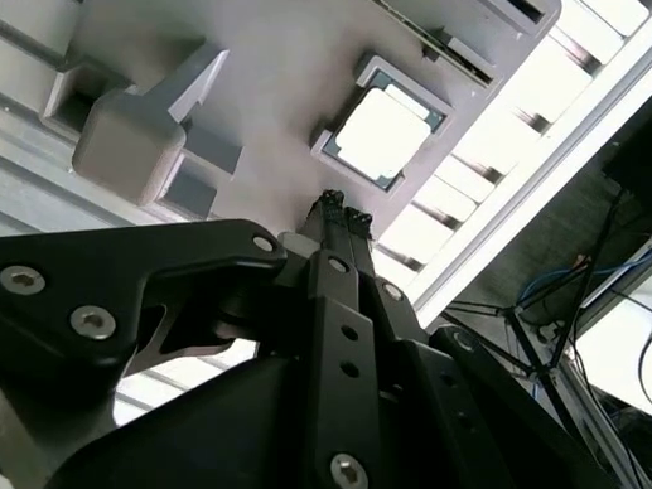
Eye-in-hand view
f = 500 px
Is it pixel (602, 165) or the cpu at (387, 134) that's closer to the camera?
cpu at (387, 134)
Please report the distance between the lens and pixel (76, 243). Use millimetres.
84
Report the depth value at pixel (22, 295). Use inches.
2.7
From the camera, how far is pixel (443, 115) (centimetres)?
28.7
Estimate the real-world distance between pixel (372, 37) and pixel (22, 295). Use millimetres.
247
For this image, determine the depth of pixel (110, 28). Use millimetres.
267
